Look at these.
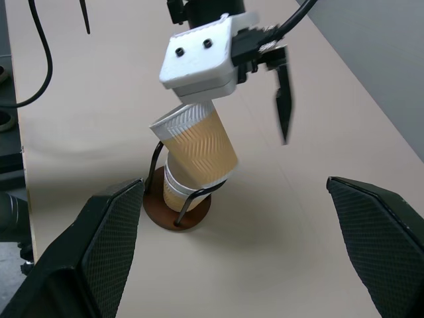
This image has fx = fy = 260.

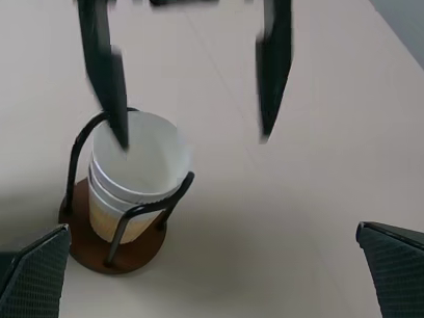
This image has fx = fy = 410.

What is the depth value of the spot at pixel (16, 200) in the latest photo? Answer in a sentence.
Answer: The spot at pixel (16, 200) in the latest photo sits about 14.7in away.
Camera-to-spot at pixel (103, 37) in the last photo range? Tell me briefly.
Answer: Around 7.7in.
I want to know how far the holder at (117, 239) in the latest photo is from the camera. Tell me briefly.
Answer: Roughly 12.6in.
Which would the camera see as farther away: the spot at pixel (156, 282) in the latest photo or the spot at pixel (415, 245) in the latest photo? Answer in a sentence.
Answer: The spot at pixel (156, 282) in the latest photo is further.
